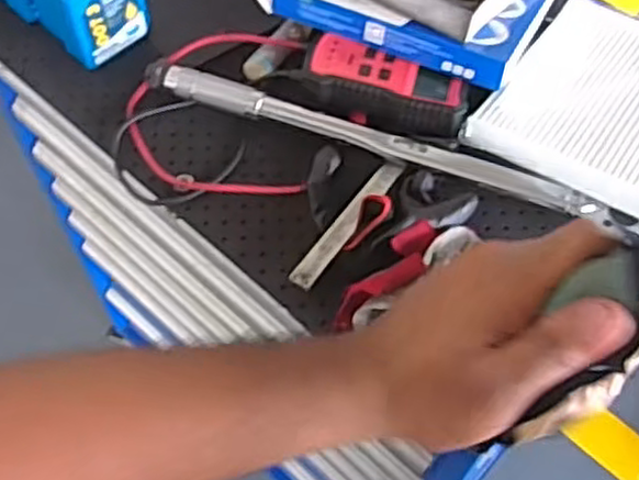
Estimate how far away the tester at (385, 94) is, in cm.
69.2
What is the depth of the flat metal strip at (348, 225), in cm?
63.6
